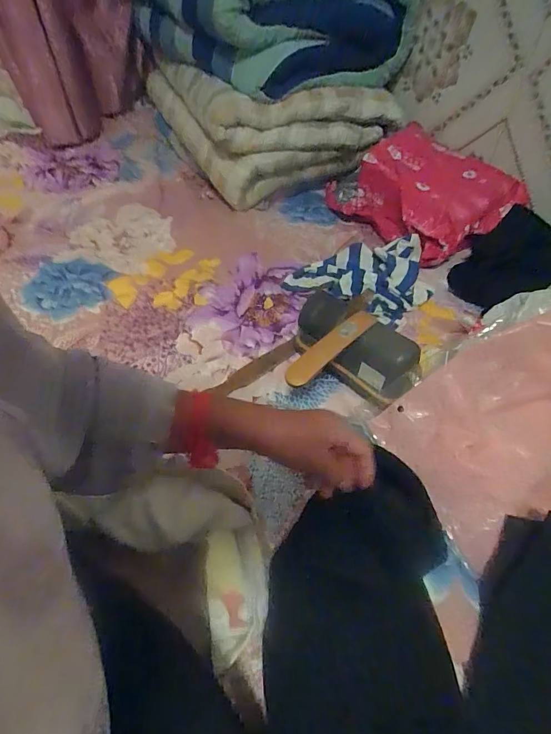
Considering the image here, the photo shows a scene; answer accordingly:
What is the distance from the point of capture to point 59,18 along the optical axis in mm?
1102

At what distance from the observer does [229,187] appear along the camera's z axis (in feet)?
3.34

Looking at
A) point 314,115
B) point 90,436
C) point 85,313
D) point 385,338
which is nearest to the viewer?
point 90,436

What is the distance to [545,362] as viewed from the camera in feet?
1.44

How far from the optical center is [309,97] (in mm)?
790

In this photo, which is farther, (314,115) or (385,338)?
(314,115)

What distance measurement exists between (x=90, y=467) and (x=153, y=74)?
4.222ft

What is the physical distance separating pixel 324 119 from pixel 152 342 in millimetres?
566

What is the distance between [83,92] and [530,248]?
1282 mm

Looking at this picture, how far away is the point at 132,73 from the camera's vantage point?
129.4 centimetres

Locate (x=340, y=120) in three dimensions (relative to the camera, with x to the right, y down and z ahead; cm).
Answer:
(13.3, -50.1, 83.5)

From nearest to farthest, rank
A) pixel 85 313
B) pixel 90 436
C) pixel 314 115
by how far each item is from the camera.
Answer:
pixel 90 436 < pixel 85 313 < pixel 314 115

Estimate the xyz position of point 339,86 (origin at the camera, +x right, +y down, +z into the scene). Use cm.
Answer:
(12.1, -52.9, 77.4)

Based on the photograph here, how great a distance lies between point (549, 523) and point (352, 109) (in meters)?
0.79

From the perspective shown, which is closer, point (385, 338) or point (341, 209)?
point (385, 338)

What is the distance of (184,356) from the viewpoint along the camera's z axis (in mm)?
676

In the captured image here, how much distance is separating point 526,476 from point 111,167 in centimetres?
115.5

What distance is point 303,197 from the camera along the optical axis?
100.4cm

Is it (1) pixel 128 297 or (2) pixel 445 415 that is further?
(1) pixel 128 297

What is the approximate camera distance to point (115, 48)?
127.6 cm

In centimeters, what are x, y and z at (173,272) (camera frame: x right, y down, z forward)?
(-19.7, -18.2, 79.3)

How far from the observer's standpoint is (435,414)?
0.47m

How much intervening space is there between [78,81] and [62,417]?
1.31 m
